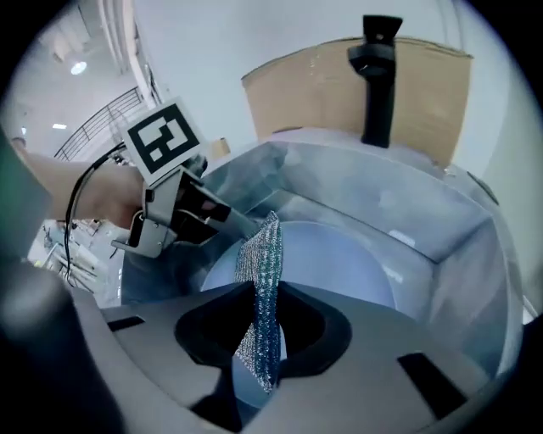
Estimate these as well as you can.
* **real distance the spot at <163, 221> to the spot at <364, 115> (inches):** 14.8
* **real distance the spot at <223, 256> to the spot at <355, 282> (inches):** 8.1
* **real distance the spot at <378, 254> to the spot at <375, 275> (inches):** 2.5
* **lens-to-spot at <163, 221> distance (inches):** 3.8
